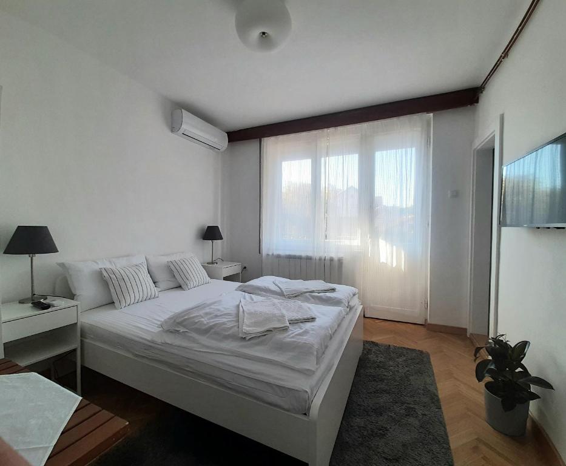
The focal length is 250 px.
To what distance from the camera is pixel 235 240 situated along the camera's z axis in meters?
4.31

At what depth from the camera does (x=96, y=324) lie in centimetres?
188

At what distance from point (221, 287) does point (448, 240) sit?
2.71m

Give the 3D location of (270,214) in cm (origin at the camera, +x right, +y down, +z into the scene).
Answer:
(-20, -29, 401)

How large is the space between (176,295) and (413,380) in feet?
7.32

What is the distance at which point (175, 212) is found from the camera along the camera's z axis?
3.29m

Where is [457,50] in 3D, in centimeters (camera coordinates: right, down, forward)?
(150, -157, 219)

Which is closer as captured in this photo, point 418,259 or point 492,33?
point 492,33

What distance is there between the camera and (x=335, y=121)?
3410 millimetres

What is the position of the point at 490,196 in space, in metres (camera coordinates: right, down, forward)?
(2.28, -0.40, 2.79)

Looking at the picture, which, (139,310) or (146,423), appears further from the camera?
(139,310)

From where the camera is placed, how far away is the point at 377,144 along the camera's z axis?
3.36 metres

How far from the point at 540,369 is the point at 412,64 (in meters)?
2.59

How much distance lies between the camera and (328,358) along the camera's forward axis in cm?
148

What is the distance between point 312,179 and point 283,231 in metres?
0.90

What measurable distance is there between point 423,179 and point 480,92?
101 centimetres

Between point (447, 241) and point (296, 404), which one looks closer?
point (296, 404)

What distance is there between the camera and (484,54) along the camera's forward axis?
7.31ft

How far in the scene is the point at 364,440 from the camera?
1.50 meters

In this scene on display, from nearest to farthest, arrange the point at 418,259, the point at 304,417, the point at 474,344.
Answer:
the point at 304,417
the point at 474,344
the point at 418,259

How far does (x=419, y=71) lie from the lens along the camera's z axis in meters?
2.51

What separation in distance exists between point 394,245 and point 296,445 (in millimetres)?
2663

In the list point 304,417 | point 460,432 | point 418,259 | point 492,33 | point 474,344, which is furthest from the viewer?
point 418,259
